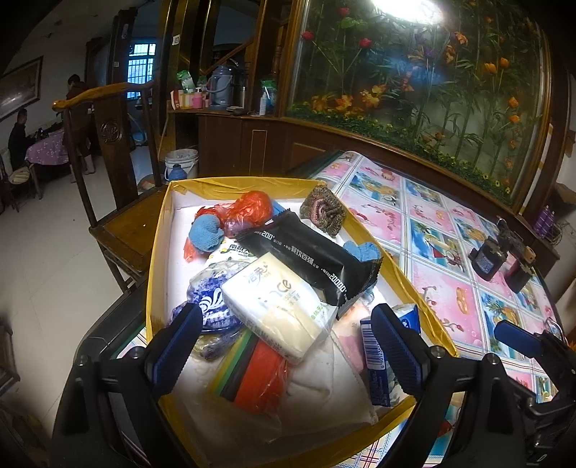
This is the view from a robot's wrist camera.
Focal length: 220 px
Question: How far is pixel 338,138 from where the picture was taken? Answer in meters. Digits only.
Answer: 1.272

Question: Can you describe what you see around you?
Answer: A yellow-rimmed bin full of packaged goods and small bundles sits on a table with a colourful illustrated covering, and black gripper fingers reach in from the bottom and right edges. Beside it are a dark wooden chair and a couple of dark jars, with a large glass panel decorated with plants and flowers behind. Further back on the left, there is a person near another table.

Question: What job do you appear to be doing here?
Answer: I seem to be picking items out of a bin of mixed goods.

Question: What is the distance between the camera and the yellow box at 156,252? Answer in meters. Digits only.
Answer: 0.166

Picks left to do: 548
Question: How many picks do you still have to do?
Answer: 548 picks

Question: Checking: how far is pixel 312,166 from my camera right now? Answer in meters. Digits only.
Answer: 0.518

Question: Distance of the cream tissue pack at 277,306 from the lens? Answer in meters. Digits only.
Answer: 0.129

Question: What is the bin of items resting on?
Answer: A table with a colourful illustrated covering

